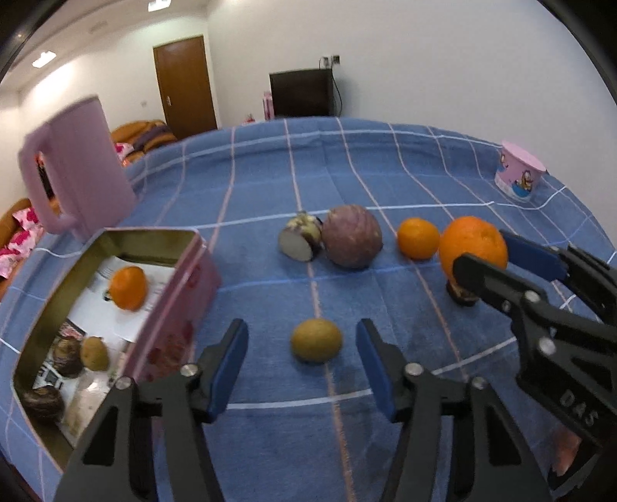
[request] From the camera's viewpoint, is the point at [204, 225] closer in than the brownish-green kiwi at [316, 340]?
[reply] Nope
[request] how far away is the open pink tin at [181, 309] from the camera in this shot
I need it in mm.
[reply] 135 millimetres
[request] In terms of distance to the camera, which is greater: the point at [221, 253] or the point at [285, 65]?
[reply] The point at [285, 65]
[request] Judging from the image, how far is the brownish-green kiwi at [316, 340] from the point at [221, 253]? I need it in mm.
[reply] 130 millimetres
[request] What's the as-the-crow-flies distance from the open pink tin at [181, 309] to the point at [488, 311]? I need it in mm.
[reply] 231 millimetres
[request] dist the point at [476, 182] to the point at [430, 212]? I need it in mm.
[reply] 187 millimetres
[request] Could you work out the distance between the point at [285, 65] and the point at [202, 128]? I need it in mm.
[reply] 2576 millimetres
